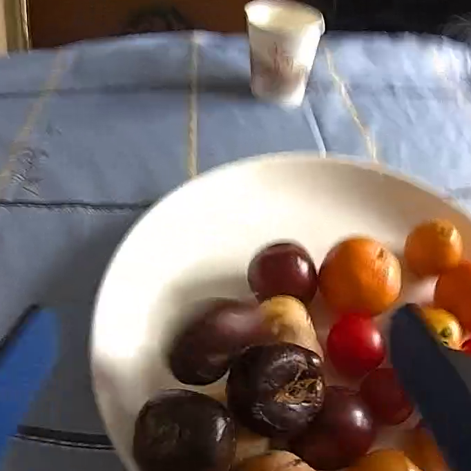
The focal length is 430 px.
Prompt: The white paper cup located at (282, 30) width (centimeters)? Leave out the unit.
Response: 6.2

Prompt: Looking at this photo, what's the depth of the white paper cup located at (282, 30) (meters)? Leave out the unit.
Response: 0.349

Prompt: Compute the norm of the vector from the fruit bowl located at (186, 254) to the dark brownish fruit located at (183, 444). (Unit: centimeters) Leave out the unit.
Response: 12.7

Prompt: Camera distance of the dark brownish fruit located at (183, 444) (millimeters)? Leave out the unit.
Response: 138

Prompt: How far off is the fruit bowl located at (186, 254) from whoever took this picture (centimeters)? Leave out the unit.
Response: 25.1

